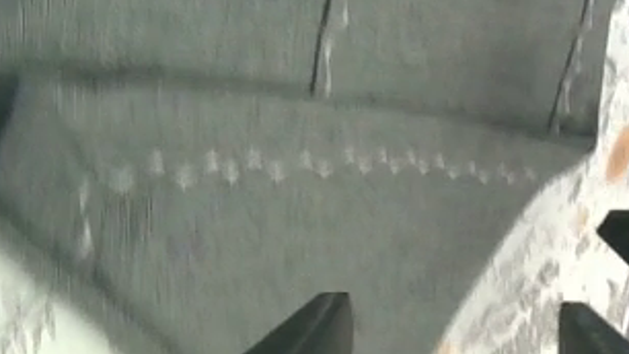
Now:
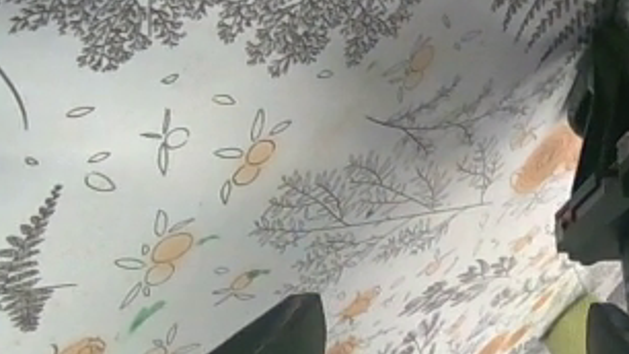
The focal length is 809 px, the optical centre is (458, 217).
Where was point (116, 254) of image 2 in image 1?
out of view
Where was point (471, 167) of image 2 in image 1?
out of view
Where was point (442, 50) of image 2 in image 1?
out of view
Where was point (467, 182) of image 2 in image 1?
out of view
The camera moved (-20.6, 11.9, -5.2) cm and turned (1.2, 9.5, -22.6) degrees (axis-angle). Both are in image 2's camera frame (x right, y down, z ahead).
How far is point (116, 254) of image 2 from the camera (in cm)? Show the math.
In image 1: out of view, so can't triangulate
Depth ≈ 21.2 cm
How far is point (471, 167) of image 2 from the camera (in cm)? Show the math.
In image 1: out of view, so can't triangulate
Depth ≈ 33.9 cm
